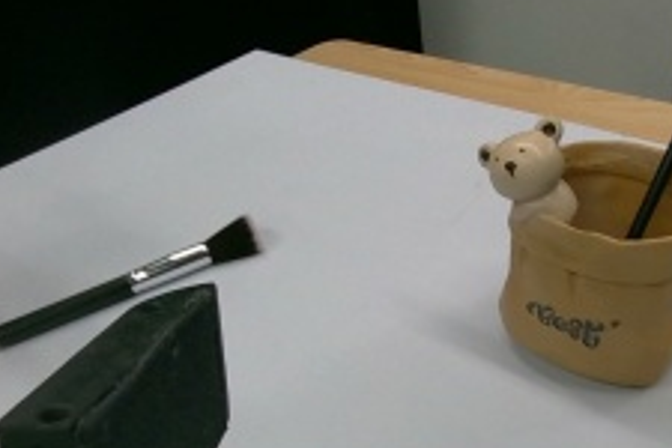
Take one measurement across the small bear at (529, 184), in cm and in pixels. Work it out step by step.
Actual span ≈ 2.9 cm
Endpoints: (518, 135), (536, 213)
Span in pixels = sqrt((536 - 518)^2 + (213 - 135)^2) = 80 px
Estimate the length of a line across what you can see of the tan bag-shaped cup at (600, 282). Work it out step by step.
Actual span ≈ 9.9 cm
Endpoints: (577, 375), (635, 143)
Span in pixels = sqrt((635 - 577)^2 + (375 - 143)^2) = 239 px
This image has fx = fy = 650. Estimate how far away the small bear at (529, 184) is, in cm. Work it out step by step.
Distance from the camera = focal length * actual span / span in pixels = 650 * 2.9 / 80 = 23.6 cm
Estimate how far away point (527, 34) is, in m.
1.60
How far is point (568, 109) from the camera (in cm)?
51.0
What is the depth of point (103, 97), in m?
1.27
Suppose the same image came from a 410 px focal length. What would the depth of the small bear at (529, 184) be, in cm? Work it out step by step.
Distance from the camera = focal length * actual span / span in pixels = 410 * 2.9 / 80 = 14.9 cm
